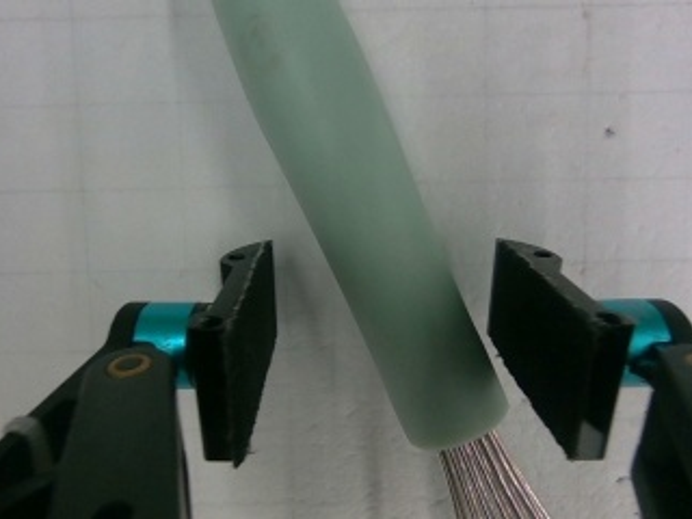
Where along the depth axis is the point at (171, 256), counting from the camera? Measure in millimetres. Estimated at 111 mm.
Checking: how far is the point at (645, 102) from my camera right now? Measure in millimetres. Its depth is about 109 mm.
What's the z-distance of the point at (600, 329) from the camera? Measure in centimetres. The camera is 6.3 cm from the point at (600, 329).
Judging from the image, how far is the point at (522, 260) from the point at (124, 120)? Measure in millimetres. ~92 mm
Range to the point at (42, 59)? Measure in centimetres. 10.6 cm from the camera.
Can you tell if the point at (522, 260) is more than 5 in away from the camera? no
